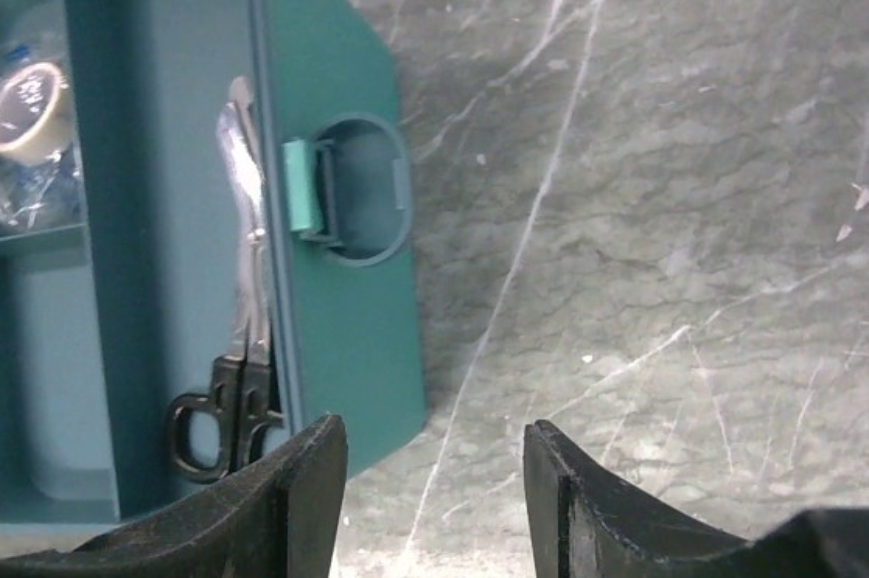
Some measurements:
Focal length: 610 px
the latch width across: 0.040 m
camera depth of the latch: 0.187 m
viewer distance to the divided tray: 0.249 m
